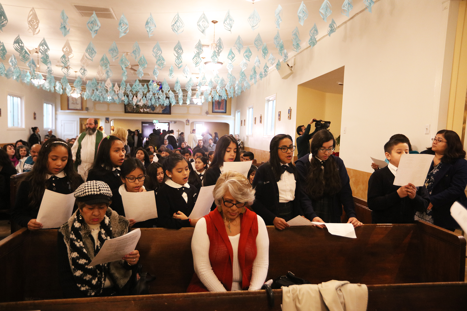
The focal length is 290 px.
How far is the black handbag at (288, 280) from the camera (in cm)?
171.9
